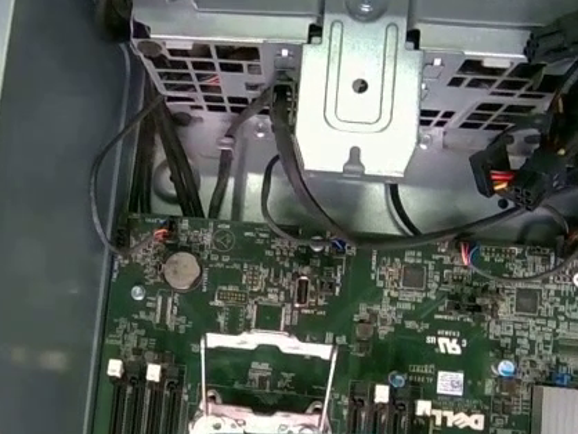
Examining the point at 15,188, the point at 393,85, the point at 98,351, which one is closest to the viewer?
the point at 15,188

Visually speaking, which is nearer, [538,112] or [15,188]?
[15,188]

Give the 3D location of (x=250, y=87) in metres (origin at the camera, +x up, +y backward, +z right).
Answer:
(0.064, -0.279, -0.020)

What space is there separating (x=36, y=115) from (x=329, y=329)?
17.7 cm

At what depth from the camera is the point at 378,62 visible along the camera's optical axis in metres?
0.229

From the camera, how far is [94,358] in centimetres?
27.8

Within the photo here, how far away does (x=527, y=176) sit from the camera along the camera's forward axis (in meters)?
0.217

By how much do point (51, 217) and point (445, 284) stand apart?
0.652 ft

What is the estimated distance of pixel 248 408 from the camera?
0.271m

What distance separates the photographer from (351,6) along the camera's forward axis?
0.765 ft

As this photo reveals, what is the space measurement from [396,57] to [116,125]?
0.494ft

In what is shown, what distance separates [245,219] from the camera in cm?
31.5

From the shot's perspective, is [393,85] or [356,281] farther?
[356,281]

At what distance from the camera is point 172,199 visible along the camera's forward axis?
318 millimetres

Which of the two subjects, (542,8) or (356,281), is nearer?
(542,8)

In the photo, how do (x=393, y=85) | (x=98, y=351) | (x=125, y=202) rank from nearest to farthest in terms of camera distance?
(x=393, y=85), (x=98, y=351), (x=125, y=202)

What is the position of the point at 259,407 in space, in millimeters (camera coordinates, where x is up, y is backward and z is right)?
(-100, -282, -16)

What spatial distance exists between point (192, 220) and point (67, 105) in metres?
0.096

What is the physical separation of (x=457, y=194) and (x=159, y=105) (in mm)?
174

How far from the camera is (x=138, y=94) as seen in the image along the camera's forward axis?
31.3 cm

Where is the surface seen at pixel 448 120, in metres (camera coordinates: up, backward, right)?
(0.051, -0.306, 0.084)

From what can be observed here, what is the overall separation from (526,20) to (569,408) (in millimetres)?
182

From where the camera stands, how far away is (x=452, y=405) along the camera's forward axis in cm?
28.4
